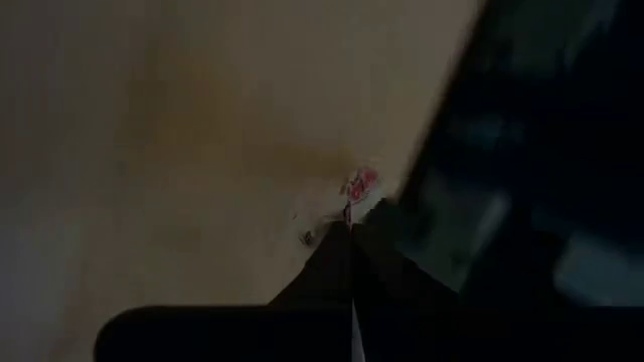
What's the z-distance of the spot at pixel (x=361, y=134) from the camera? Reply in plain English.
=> That's 6.7 in.
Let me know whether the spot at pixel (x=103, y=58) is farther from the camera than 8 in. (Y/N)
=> N.
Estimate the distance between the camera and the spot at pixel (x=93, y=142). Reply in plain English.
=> The depth is 4.5 in.
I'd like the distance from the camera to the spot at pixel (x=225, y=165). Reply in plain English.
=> I'd say 5.5 in.
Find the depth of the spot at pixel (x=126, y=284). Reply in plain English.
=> About 5.4 in.
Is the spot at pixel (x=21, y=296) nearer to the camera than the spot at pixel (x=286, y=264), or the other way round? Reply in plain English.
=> The closer one is the spot at pixel (x=21, y=296).
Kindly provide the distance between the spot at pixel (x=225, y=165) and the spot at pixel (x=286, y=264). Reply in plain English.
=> It's about 2.6 in.
